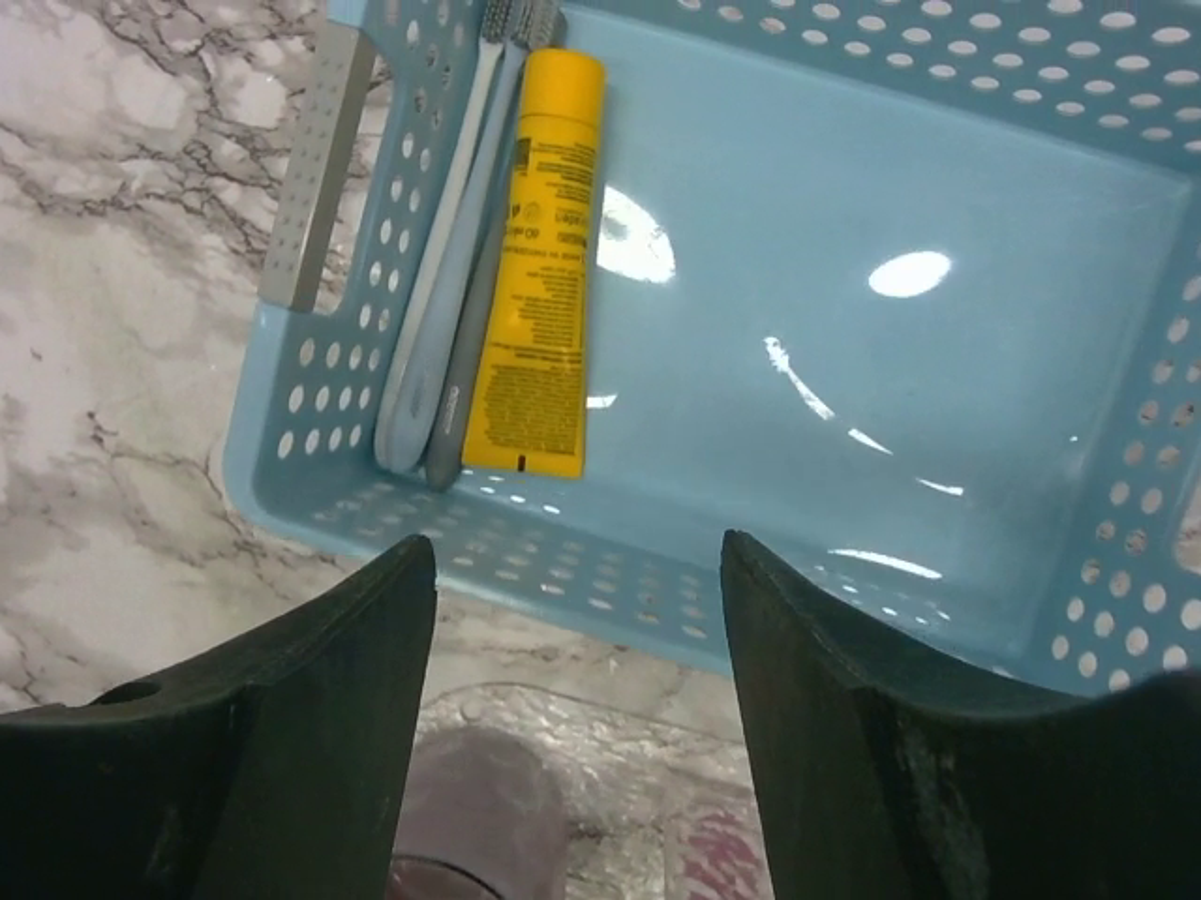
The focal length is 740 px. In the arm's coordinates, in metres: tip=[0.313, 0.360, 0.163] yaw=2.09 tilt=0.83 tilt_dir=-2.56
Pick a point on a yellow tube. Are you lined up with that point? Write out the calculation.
Yellow tube: pixel (528, 402)
Where the gripper would land if lowered straight down: (618, 488)
Gap right in the image ≈ -0.032 m
Gap up in the image ≈ 0.034 m
Image right, in the arm's axes = (cos(yaw), sin(yaw)) = (cos(2.09), sin(2.09)) = (-0.496, 0.868)
Image up, in the arm's axes = (-sin(yaw), cos(yaw)) = (-0.868, -0.496)
Move = gap right × image right + gap up × image up = -0.032 × (-0.496, 0.868) + 0.034 × (-0.868, -0.496) = (-0.014, -0.045) m
New position = tip + move = (0.313, 0.360) + (-0.014, -0.045) = (0.299, 0.315) m
Distance to move = √((-0.014)² + (-0.045)²) = 0.047 m
Lined up (within 0.02 m)? 0.047 ≥ 0.02, so no
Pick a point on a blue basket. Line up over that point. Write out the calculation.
Blue basket: pixel (894, 347)
Where the gripper would land if lowered straight down: (618, 488)
Gap right in the image ≈ 0.106 m
Gap up in the image ≈ 0.054 m
Image right, in the arm's axes = (cos(yaw), sin(yaw)) = (cos(2.09), sin(2.09)) = (-0.496, 0.868)
Image up, in the arm's axes = (-sin(yaw), cos(yaw)) = (-0.868, -0.496)
Move = gap right × image right + gap up × image up = 0.106 × (-0.496, 0.868) + 0.054 × (-0.868, -0.496) = (-0.099, 0.065) m
New position = tip + move = (0.313, 0.360) + (-0.099, 0.065) = (0.214, 0.425) m
Distance to move = √((-0.099)² + 0.065²) = 0.118 m
Lined up before moving (within 0.02 m)? 0.118 ≥ 0.02, so no
